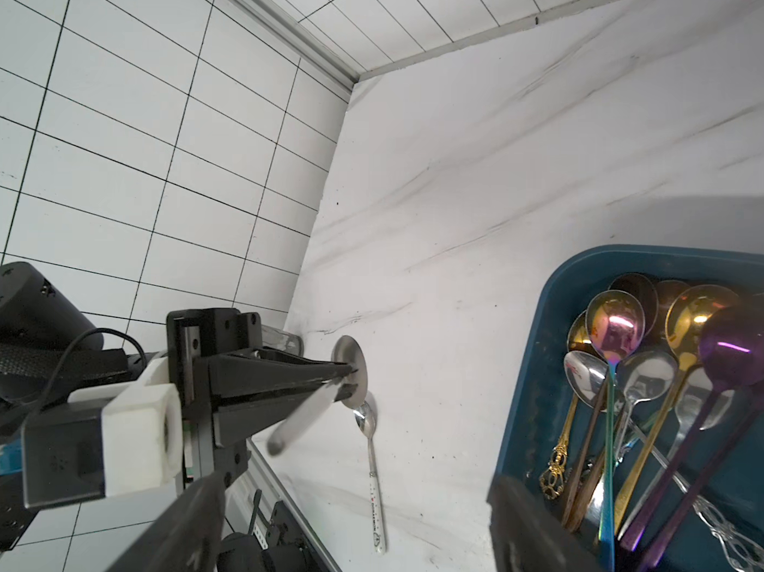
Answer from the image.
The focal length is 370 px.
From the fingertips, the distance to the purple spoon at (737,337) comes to 11 inches.
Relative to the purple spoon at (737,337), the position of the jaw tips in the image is lower.
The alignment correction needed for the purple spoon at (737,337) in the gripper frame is 10 inches right and 2 inches down.
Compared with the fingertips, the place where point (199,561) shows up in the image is lower.
